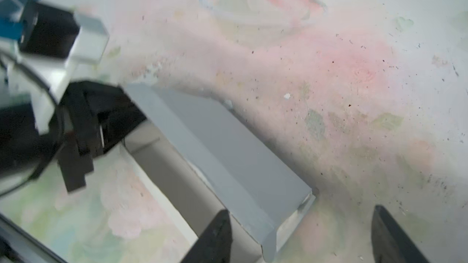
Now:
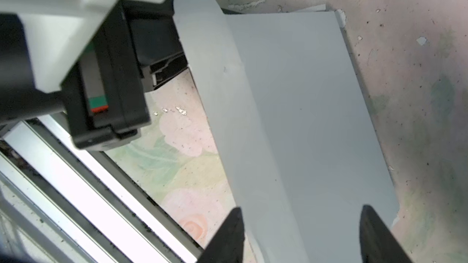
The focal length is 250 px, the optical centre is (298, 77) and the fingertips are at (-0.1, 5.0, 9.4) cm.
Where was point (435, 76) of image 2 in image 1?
[305, 113]
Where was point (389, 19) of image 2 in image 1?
[261, 92]
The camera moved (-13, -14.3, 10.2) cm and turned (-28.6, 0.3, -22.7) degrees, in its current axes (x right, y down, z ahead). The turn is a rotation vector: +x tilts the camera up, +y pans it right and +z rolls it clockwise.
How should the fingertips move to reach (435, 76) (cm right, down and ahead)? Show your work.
Match in image 1: (305, 113)
Lens distortion: small
With the camera's turn undone = (305, 113) rotated by (28.6, -0.3, 22.7) degrees = (315, -13)
Parallax in x = 315 - 435 = -120 px
Pixels from centre = 315 - 298 = 17 px
Depth = (focal length × move right - pixels from centre × move ahead) / parallax = (250 × (-13) - 17 × 10.2) / (-120) = (-3250 - 173.4) / (-120) = -3423.4 / (-120) = 28.5 cm
Right of the camera = (x - centre x) × depth / focal length = (435 - 298) × 28.5 / 250 = 15.6 cm
Down from the camera = (y - centre y) × depth / focal length = (76 - 77) × 28.5 / 250 = -0.1 cm
From the fingertips = (right, down, depth) - fingertips = (15.6, -0.1, 28.5) - (-0.1, 5.0, 9.4) = (15.7, -5.1, 19.1) cm
Is that point where the fingertips would close? no
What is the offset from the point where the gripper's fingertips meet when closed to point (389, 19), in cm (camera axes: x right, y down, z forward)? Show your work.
Match in image 1: (261, 92)
Lens distortion: small
With the camera's turn undone = (261, 92) rotated by (28.6, -0.3, 22.7) degrees = (279, -56)
Parallax in x = 279 - 389 = -110 px
Pixels from centre = 279 - 298 = -19 px
Depth = (focal length × move right - pixels from centre × move ahead) / parallax = (250 × (-13) - (-19) × 10.2) / (-110) = (-3250 - (-193.8)) / (-110) = -3056.2 / (-110) = 27.8 cm
Right of the camera ≈ 10.1 cm
Down from the camera ≈ -6.0 cm
From the fingertips = (right, down, depth) - fingertips = (10.1, -6.0, 27.8) - (-0.1, 5.0, 9.4) = (10.2, -11.0, 18.4) cm
Is that point where the fingertips would close? no
